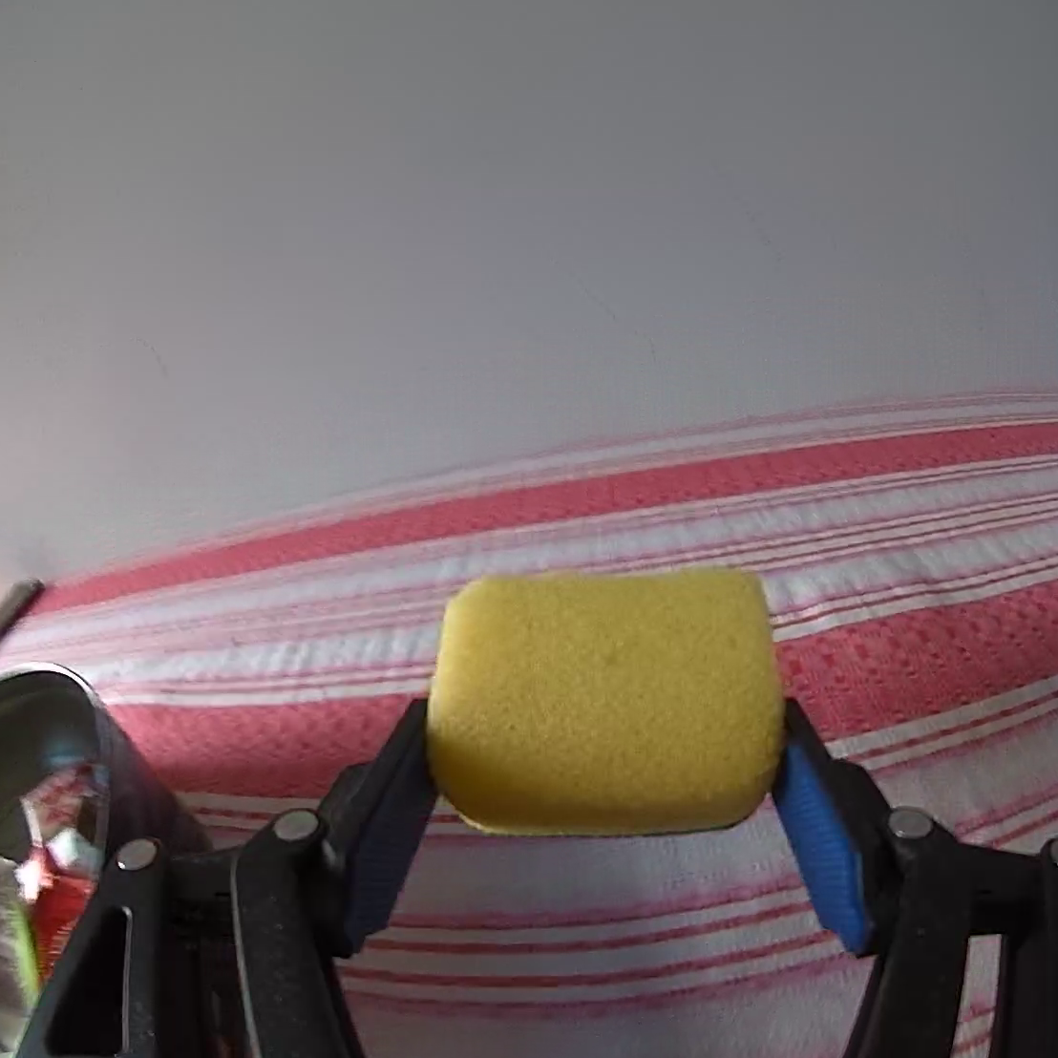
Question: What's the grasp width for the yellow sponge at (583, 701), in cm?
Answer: around 6.5 cm

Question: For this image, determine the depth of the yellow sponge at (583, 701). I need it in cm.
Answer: around 10.1 cm

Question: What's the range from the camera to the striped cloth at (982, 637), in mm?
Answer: around 197 mm

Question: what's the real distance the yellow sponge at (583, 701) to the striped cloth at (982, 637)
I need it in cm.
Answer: around 18.3 cm

